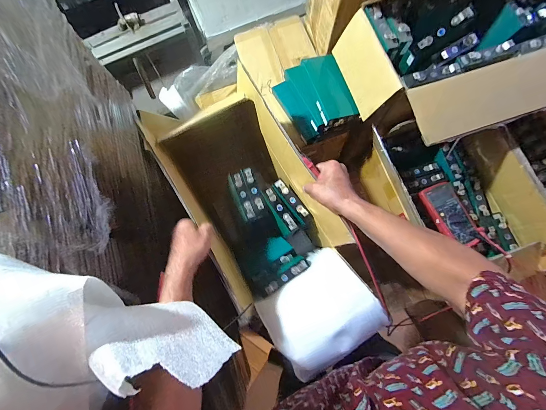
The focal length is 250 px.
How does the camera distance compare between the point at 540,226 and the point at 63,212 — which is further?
the point at 540,226

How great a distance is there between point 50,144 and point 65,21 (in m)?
0.408

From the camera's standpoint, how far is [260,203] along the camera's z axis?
646 millimetres

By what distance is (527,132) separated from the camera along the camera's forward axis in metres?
0.741

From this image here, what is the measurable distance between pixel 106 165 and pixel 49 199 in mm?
223

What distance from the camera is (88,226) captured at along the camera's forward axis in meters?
0.454

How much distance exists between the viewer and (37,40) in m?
0.467

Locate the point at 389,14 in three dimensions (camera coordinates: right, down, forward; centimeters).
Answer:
(27.5, -44.7, 59.3)

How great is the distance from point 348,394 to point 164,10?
1.207m

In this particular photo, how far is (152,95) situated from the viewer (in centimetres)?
116.8

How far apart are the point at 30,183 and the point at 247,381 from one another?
1182 millimetres

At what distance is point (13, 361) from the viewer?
0.537 ft

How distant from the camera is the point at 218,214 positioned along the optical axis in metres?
0.829

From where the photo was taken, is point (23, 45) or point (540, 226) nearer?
point (23, 45)

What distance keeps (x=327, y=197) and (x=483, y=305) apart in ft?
0.870

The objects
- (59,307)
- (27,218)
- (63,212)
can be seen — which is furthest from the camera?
(63,212)

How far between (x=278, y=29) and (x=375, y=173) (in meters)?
0.600

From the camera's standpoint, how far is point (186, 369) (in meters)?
0.173

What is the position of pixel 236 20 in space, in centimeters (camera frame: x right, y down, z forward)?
(-14.4, -73.2, 100.5)

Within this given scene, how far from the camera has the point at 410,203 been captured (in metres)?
0.594

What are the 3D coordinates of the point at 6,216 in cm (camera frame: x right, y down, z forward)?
(-34.0, 1.4, 32.1)

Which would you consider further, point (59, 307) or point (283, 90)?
point (283, 90)

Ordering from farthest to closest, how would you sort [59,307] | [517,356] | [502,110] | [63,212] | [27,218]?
[502,110] > [63,212] > [27,218] > [517,356] > [59,307]
